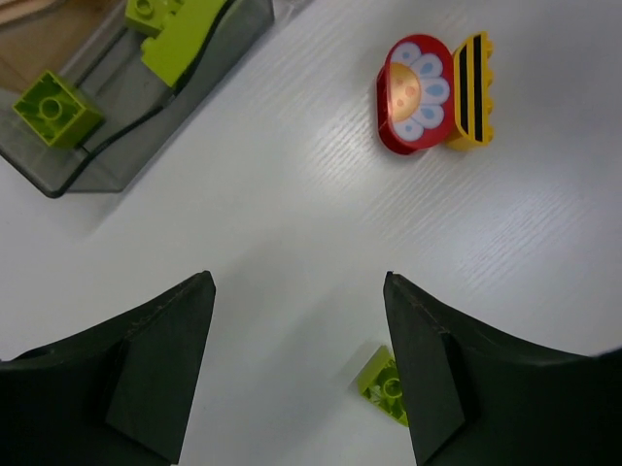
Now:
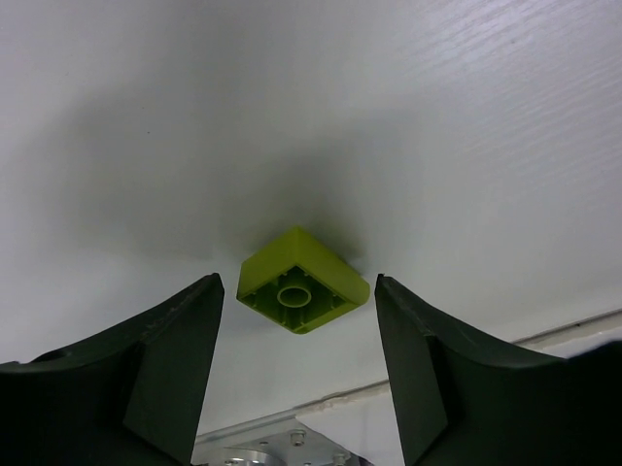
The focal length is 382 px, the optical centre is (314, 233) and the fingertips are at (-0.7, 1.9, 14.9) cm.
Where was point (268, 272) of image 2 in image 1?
[378, 369]
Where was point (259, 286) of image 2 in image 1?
[373, 381]
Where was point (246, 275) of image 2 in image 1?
[365, 375]
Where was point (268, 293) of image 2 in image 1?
[380, 390]
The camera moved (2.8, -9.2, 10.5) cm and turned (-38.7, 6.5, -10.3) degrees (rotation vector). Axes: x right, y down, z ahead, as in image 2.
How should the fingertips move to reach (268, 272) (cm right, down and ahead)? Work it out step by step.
Match in image 1: (378, 369)
Lens distortion: small
Corrected for the turn = (378, 369) rotated by (38.7, -6.5, 10.3) degrees = (331, 107)
Parallax in y = 107 - 272 = -165 px
Pixels from centre = 107 - 233 = -126 px
Depth = (focal length · move down - pixels from centre · move ahead) / parallax = (382 · (-9.2) - (-126) · 10.5) / (-165) = (-3514.4 - (-1323)) / (-165) = -2191.4 / (-165) = 13.3 cm
Right of the camera = (x - centre x) · depth / focal length = (268 - 314) · 13.3 / 382 = -1.6 cm
Down from the camera = (y - centre y) · depth / focal length = (272 - 233) · 13.3 / 382 = 1.4 cm
Offset = (right, down, depth) - fingertips = (-1.6, 1.4, 13.3) - (-0.7, 1.9, 14.9) = (-0.9, -0.5, -1.6) cm
Between the fingers? maybe
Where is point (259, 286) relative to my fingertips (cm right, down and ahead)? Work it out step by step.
Match in image 1: (373, 381)
Lens distortion: small
Corrected for the turn = (373, 381) rotated by (38.7, -6.5, 10.3) degrees = (324, 117)
Parallax in y = 117 - 286 = -169 px
Pixels from centre = 117 - 233 = -116 px
Depth = (focal length · move down - pixels from centre · move ahead) / parallax = (382 · (-9.2) - (-116) · 10.5) / (-169) = (-3514.4 - (-1218)) / (-169) = -2296.4 / (-169) = 13.6 cm
Right of the camera = (x - centre x) · depth / focal length = (259 - 314) · 13.6 / 382 = -2.0 cm
Down from the camera = (y - centre y) · depth / focal length = (286 - 233) · 13.6 / 382 = 1.9 cm
Offset = (right, down, depth) - fingertips = (-2.0, 1.9, 13.6) - (-0.7, 1.9, 14.9) = (-1.3, 0.0, -1.3) cm
Between the fingers? yes
